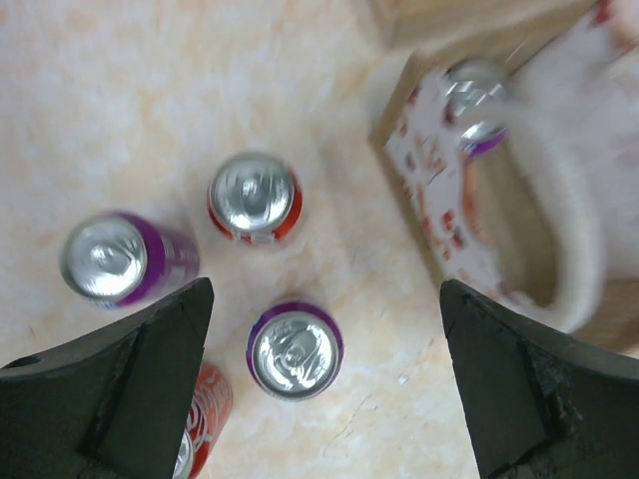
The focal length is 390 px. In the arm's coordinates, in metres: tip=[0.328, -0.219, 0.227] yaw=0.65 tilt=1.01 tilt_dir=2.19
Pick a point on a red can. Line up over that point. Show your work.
Red can: pixel (254, 200)
Going straight down, the gripper lands at: (320, 293)
Error right in the picture: about -0.044 m
Error up in the picture: about 0.059 m
Picture right, in the arm's axes = (cos(yaw), sin(yaw)) = (cos(0.65), sin(0.65)) = (0.796, 0.605)
Picture up, in the arm's axes = (-sin(yaw), cos(yaw)) = (-0.605, 0.796)
Move = error right * picture right + error up * picture up = -0.044 * (0.796, 0.605) + 0.059 * (-0.605, 0.796) = (-0.071, 0.020) m
Target = tip + move = (0.328, -0.219) + (-0.071, 0.020) = (0.257, -0.199) m
Length of the move = sqrt((-0.071)^2 + 0.020^2) = 0.074 m
Lined up already (within 0.02 m)? 0.074 >= 0.02, so no
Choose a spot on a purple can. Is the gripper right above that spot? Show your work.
Purple can: pixel (121, 259)
Going straight down, the gripper lands at: (320, 293)
Error right in the picture: about -0.126 m
Error up in the picture: about 0.021 m
Picture right, in the arm's axes = (cos(yaw), sin(yaw)) = (cos(0.65), sin(0.65)) = (0.796, 0.605)
Picture up, in the arm's axes = (-sin(yaw), cos(yaw)) = (-0.605, 0.796)
Move = error right * picture right + error up * picture up = -0.126 * (0.796, 0.605) + 0.021 * (-0.605, 0.796) = (-0.113, -0.060) m
Target = tip + move = (0.328, -0.219) + (-0.113, -0.060) = (0.215, -0.279) m
Length of the move = sqrt((-0.113)^2 + (-0.060)^2) = 0.128 m
Lined up (within 0.02 m)? 0.128 >= 0.02, so no
